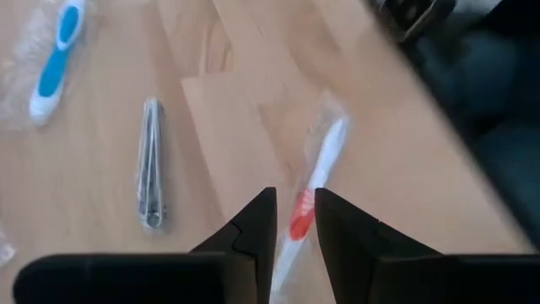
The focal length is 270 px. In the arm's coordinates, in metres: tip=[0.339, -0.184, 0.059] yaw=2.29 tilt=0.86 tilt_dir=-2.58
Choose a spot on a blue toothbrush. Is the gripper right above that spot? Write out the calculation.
Blue toothbrush: pixel (49, 88)
Where the gripper would land: (271, 235)
Gap right in the image ≈ -0.141 m
Gap up in the image ≈ 0.080 m
Image right, in the arm's axes = (cos(yaw), sin(yaw)) = (cos(2.29), sin(2.29)) = (-0.659, 0.752)
Image up, in the arm's axes = (-sin(yaw), cos(yaw)) = (-0.752, -0.659)
Move = gap right · image right + gap up · image up = -0.141 · (-0.659, 0.752) + 0.080 · (-0.752, -0.659) = (0.033, -0.159) m
Target = tip + move = (0.339, -0.184) + (0.033, -0.159) = (0.372, -0.343) m
Length of the move = √(0.033² + (-0.159)²) = 0.162 m
Lined up (within 0.02 m)? 0.162 ≥ 0.02, so no
